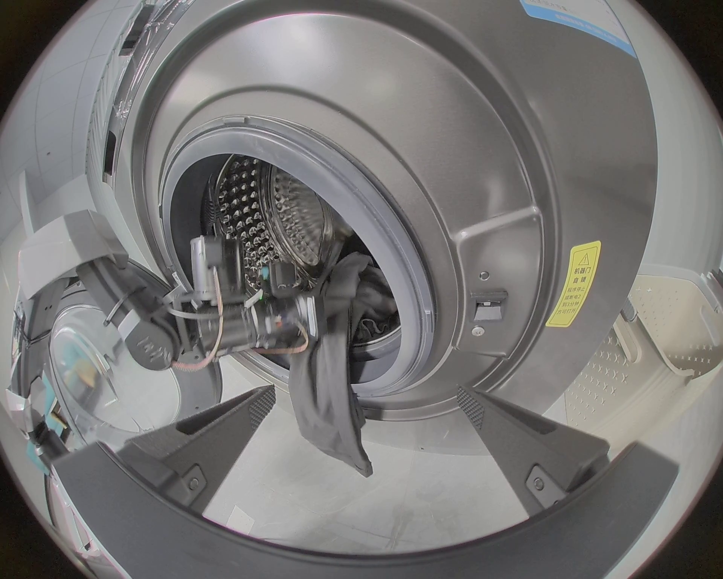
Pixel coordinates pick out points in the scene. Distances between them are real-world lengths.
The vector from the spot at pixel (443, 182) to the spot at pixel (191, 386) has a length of 0.45 m.
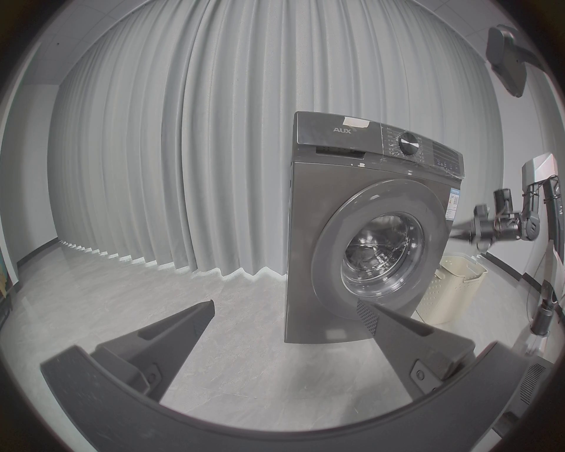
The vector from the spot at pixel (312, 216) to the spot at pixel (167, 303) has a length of 0.96 m.
